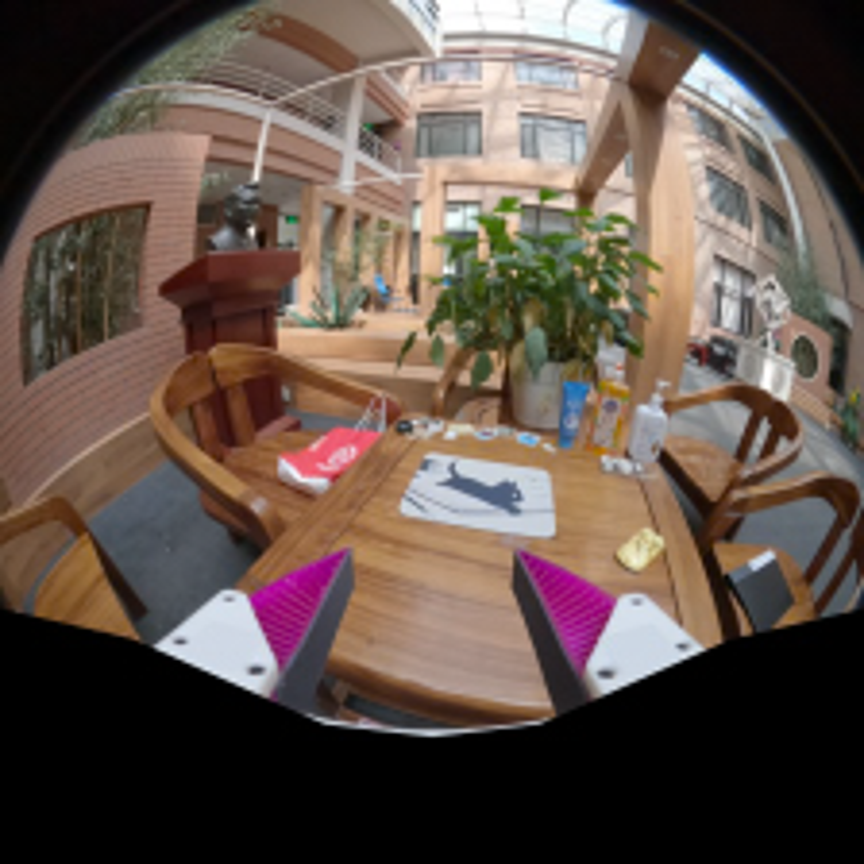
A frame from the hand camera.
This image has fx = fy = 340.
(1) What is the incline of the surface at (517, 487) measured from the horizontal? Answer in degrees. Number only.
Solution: 2
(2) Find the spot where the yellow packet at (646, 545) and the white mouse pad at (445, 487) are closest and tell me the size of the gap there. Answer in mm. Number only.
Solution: 113
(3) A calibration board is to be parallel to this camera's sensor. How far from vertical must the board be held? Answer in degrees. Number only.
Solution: 27
